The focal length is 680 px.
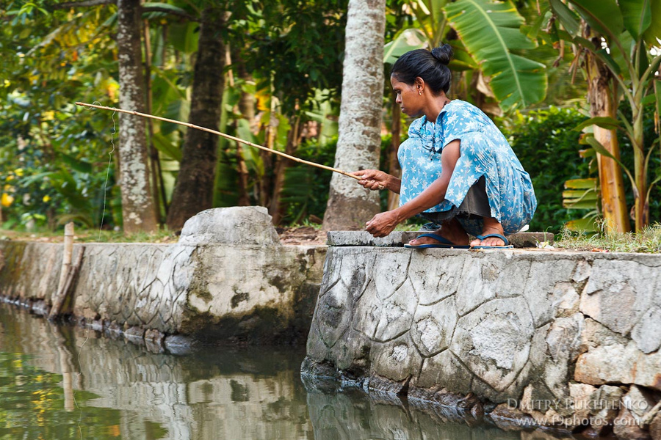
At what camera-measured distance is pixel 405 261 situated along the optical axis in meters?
3.88

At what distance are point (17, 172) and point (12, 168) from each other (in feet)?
0.56

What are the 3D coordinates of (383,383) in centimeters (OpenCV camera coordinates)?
(31, 95, 392)

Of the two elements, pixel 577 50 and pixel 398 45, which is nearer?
pixel 577 50

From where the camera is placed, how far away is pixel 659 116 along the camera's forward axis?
5.71m

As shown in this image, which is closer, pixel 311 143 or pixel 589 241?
pixel 589 241

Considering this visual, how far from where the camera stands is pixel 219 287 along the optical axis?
18.5 feet

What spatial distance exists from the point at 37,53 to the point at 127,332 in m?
6.10

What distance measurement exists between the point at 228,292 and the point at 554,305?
125 inches

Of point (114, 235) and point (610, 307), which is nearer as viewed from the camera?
point (610, 307)

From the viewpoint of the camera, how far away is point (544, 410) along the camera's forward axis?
3068 millimetres

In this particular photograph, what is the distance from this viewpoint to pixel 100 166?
13227mm

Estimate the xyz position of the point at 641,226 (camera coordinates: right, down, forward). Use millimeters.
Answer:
(2571, 52, 5625)

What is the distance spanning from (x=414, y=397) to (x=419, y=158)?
4.26 feet

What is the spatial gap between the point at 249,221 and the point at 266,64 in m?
3.87

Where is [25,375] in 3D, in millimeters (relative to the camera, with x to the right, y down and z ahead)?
(-2062, 1054, 4598)

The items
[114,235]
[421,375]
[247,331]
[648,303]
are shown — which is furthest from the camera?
[114,235]

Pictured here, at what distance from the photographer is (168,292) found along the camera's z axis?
591 cm

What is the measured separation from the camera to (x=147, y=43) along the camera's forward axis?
1139 centimetres

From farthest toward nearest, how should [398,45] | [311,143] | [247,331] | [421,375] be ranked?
[311,143], [398,45], [247,331], [421,375]

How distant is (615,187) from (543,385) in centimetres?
348

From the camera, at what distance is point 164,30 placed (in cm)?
1208

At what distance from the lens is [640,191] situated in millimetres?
5707
